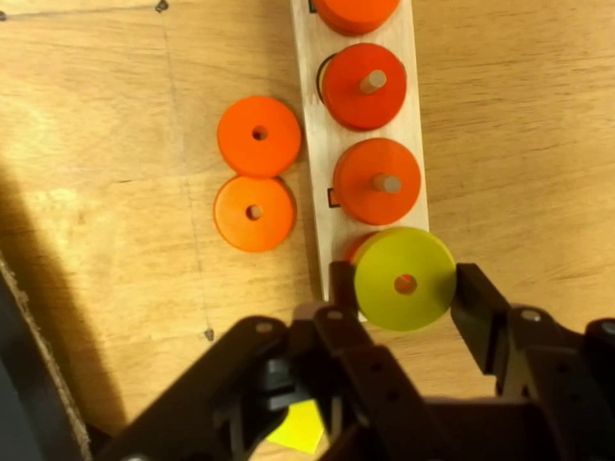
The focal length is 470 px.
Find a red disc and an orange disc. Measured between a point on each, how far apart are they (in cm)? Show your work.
Red disc: pixel (361, 110), depth ≈ 20.5 cm
Orange disc: pixel (258, 129), depth ≈ 21.3 cm
Offset across the image ≈ 4.6 cm
Depth offset = 21.3 - 20.5 = 0.8 cm
Total distance = √(offset across the image² + depth offset²) = √(4.6² + 0.8²) = 4.7 cm
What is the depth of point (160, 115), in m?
0.217
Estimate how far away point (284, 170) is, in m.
0.214
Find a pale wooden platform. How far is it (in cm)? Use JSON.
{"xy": [69, 102], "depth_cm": 21.1}
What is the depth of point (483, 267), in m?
0.245
